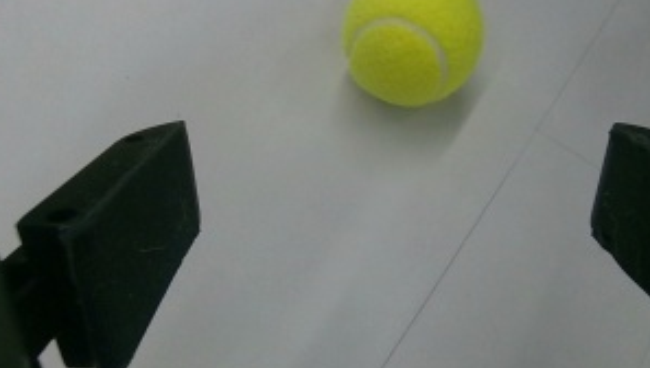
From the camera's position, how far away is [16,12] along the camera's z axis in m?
0.274

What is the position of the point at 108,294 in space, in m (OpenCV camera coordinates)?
(-0.032, 0.016, 0.073)

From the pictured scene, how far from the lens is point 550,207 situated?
22.6 cm

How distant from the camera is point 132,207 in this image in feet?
0.259

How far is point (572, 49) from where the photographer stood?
0.872ft

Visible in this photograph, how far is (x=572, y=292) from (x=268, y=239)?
14.2 cm

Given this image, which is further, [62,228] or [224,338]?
[224,338]

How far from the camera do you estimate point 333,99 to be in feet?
0.822

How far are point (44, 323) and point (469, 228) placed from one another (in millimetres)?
185

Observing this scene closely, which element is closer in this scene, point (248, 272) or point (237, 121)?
point (248, 272)

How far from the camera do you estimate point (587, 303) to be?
8.11 inches

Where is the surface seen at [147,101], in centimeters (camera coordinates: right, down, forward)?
(-8.9, -4.2, 25.0)

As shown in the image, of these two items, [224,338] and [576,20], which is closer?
[224,338]

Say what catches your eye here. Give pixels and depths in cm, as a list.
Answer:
- ball [412, 31]: 19.6 cm

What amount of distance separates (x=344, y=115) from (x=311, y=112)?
17mm

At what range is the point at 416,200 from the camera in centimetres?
22.7

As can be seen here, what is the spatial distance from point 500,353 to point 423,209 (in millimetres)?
73

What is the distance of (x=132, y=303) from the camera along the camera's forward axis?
3.12 inches
